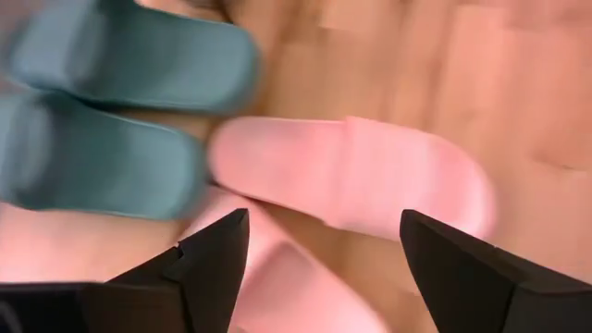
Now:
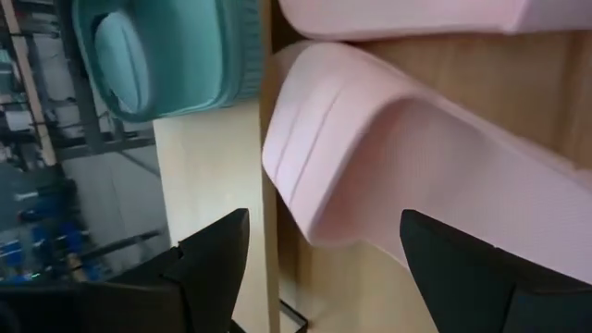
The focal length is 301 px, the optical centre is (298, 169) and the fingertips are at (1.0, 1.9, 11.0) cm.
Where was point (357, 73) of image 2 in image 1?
[261, 221]
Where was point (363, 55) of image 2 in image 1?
[264, 211]
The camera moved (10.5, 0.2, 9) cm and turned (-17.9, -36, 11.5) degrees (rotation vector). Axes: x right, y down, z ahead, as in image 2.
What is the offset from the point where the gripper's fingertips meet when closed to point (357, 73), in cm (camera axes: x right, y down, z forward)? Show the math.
Same point in image 1: (261, 221)
Lens distortion: small
Without the rotation = (261, 221) rotated by (17.9, 36, -11.5) degrees = (468, 110)
Shift in x = 468 - 357 = 111 px
Pixels from centre = 468 - 298 = 170 px
Depth = (focal length * move right - pixels from centre * move ahead) / shift = (301 * 10.5 - 170 * 9) / 111 = (3160.5 - 1530) / 111 = 1630.5 / 111 = 14.7 cm
Right of the camera = (x - centre x) * depth / focal length = (357 - 298) * 14.7 / 301 = 2.9 cm
Down from the camera = (y - centre y) * depth / focal length = (73 - 169) * 14.7 / 301 = -4.7 cm
From the fingertips = (right, down, depth) - fingertips = (2.9, -4.7, 14.7) - (1.0, 1.9, 11.0) = (1.9, -6.6, 3.7) cm
Between the fingers? no
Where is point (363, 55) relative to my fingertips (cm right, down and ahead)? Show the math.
Same point in image 1: (264, 211)
Lens distortion: small
Without the rotation = (264, 211) rotated by (17.9, 36, -11.5) degrees = (470, 98)
Shift in x = 470 - 363 = 107 px
Pixels from centre = 470 - 298 = 172 px
Depth = (focal length * move right - pixels from centre * move ahead) / shift = (301 * 10.5 - 172 * 9) / 107 = (3160.5 - 1548) / 107 = 1612.5 / 107 = 15.1 cm
Right of the camera = (x - centre x) * depth / focal length = (363 - 298) * 15.1 / 301 = 3.3 cm
Down from the camera = (y - centre y) * depth / focal length = (55 - 169) * 15.1 / 301 = -5.7 cm
From the fingertips = (right, down, depth) - fingertips = (3.3, -5.7, 15.1) - (1.0, 1.9, 11.0) = (2.3, -7.6, 4.1) cm
Between the fingers? no
